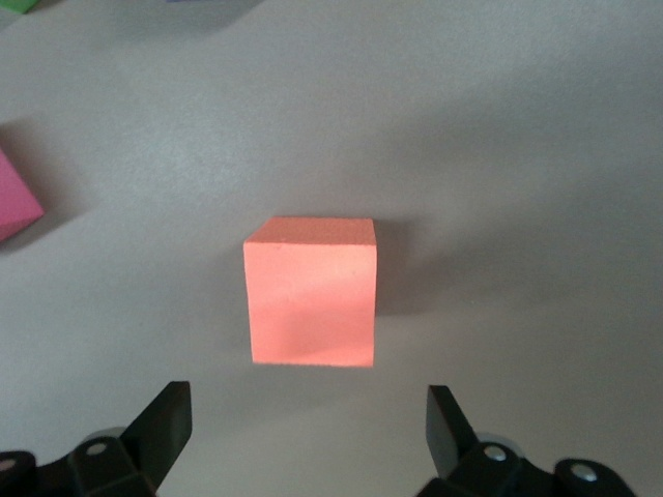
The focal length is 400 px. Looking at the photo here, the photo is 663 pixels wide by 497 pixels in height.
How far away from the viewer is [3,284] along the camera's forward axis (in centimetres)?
26.1

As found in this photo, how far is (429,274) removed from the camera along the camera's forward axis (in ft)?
0.785

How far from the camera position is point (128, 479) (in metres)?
0.085

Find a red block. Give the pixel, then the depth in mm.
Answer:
[16,202], 230 mm

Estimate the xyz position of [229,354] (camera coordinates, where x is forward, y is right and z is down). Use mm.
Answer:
(264, -69, 67)

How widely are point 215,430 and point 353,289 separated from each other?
0.566 feet

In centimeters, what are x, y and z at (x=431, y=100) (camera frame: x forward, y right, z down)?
(21.3, 5.1, -8.1)

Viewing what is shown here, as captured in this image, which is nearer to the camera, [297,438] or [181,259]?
[181,259]

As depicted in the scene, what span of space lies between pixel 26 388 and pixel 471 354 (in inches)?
12.15

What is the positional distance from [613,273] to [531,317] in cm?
5.2

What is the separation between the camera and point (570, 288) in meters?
0.235

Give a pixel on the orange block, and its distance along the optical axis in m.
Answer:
(311, 295), 0.186 m

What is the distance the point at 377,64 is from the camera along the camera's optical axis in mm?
210

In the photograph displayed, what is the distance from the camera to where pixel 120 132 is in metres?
0.229

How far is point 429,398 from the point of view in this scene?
0.145m

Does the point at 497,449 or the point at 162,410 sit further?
the point at 162,410

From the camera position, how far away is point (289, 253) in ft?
0.593

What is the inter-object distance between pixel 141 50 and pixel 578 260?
0.272 metres

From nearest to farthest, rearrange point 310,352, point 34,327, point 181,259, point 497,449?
point 497,449 < point 310,352 < point 181,259 < point 34,327
